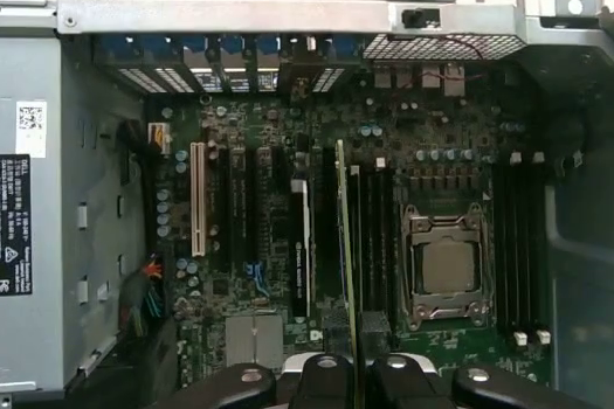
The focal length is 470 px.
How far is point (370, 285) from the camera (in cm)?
37.4
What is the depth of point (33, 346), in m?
0.209
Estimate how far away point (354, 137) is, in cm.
37.9
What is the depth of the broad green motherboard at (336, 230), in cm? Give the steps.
Real size ≈ 31.6 cm
Edges: (158, 237), (542, 223)
Size in pixels = √((542 − 158)² + (237 − 223)²) = 384 px
Distance from the camera = focal length × real size ÷ size in pixels = 470 × 31.6 ÷ 384 = 38.7 cm
